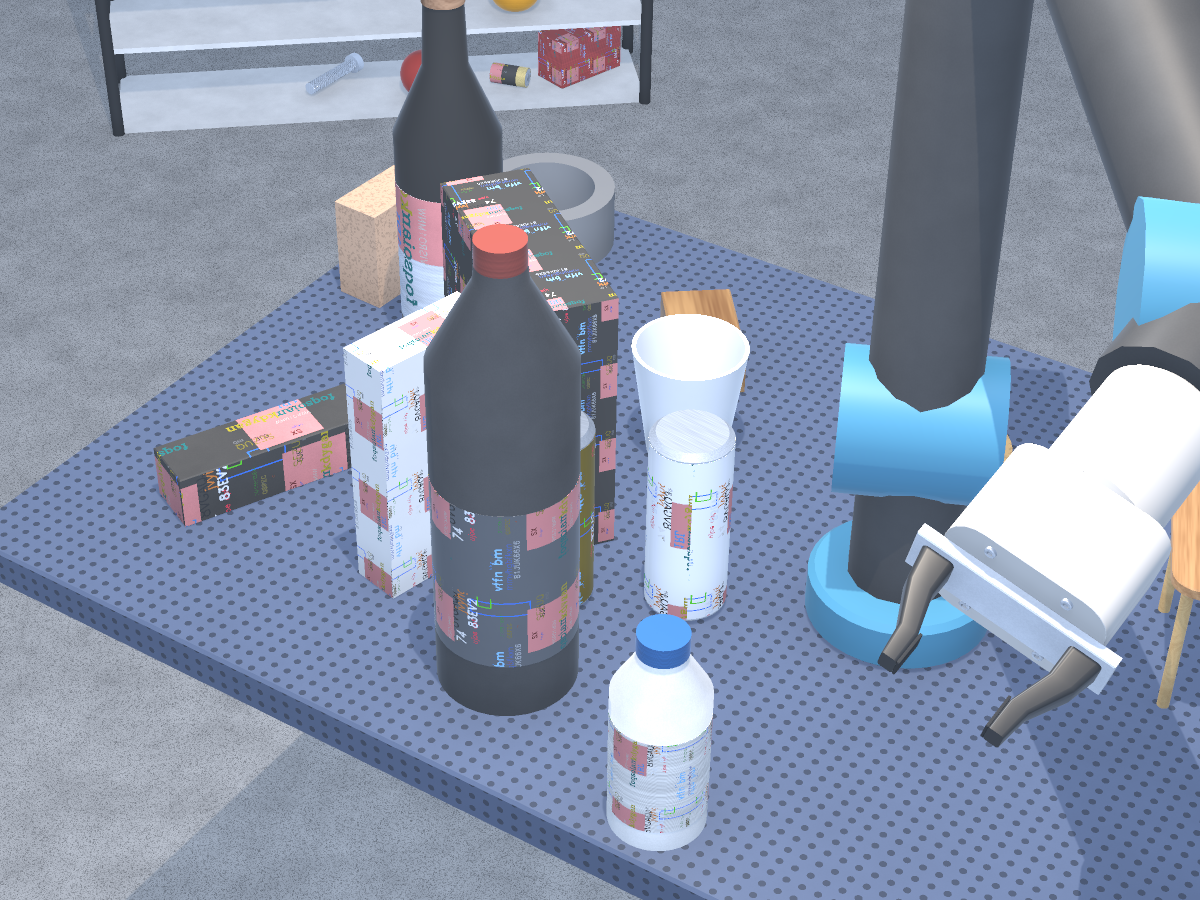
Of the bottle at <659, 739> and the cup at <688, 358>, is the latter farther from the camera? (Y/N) Y
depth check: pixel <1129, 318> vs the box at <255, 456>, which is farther box at <255, 456>
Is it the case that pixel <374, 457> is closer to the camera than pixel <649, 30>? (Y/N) Y
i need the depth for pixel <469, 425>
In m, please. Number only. 1.21
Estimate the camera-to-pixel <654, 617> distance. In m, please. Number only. 1.20
